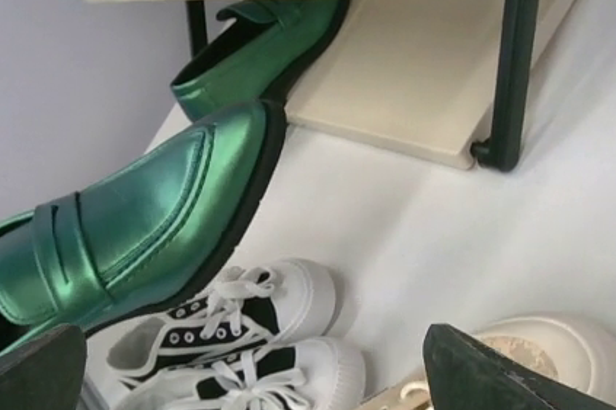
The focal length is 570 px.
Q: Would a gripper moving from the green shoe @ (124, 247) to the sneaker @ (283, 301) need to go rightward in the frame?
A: yes
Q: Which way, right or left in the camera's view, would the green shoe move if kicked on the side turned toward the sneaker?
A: left
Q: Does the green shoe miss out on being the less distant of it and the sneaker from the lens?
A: no
